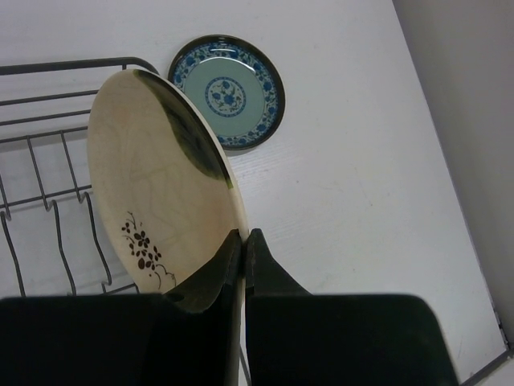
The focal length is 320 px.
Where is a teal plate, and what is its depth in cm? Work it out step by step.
Location: (233, 84)
Endpoints: (195, 40), (271, 134)
Apparent size = √((271 − 195)² + (134 − 40)²) = 121 px
Real size ≈ 15.0 cm
Distance from the camera = focal length × real size / apparent size = 320 × 15.0 / 121 = 39.7 cm
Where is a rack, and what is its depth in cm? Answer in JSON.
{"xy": [83, 192], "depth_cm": 34.0}
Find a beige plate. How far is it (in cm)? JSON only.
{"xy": [166, 192], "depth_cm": 19.3}
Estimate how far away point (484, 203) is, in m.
0.536
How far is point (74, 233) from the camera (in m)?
0.332
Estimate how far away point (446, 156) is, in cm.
54.5
